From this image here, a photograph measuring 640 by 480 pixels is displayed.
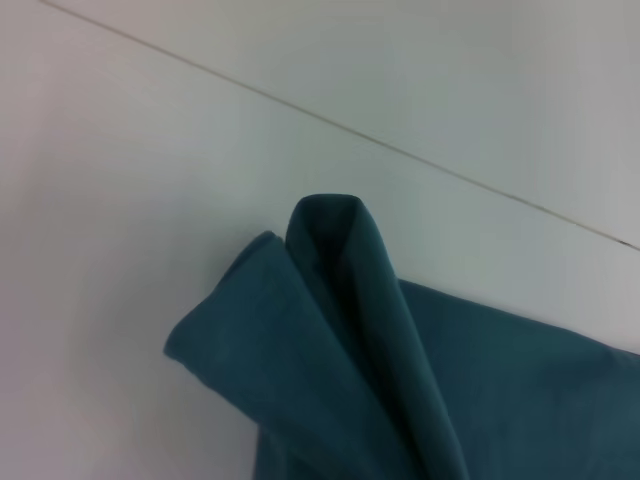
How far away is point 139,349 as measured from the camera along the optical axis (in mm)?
264

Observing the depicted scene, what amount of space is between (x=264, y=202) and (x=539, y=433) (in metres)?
0.225

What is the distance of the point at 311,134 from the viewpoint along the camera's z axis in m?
0.370

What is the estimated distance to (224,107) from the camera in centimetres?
34.1

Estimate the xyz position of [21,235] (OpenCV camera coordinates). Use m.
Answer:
(-0.121, -0.004, 0.255)

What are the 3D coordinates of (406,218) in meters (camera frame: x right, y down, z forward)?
(0.059, -0.017, 0.388)

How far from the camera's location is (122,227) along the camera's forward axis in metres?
0.281

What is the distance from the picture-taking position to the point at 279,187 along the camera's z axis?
341 millimetres

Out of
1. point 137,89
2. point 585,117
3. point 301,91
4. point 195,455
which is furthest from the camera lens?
point 585,117

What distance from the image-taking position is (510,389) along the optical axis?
384 mm

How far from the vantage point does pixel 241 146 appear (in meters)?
0.337

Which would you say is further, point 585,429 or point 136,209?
point 585,429

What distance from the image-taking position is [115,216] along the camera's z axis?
0.281 m

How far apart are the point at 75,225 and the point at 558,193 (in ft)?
1.250

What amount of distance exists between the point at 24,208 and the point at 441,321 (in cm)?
23.9

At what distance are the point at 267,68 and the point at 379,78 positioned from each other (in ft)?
0.306

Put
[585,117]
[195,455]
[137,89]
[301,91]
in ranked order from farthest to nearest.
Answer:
1. [585,117]
2. [301,91]
3. [137,89]
4. [195,455]

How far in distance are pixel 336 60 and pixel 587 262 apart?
0.254 meters

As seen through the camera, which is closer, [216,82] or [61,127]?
[61,127]

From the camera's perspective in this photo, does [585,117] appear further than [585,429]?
Yes

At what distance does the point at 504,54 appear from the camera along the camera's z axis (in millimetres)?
534

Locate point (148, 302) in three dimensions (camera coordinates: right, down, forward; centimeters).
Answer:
(-7.4, 2.6, 27.4)

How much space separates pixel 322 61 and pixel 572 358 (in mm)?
262
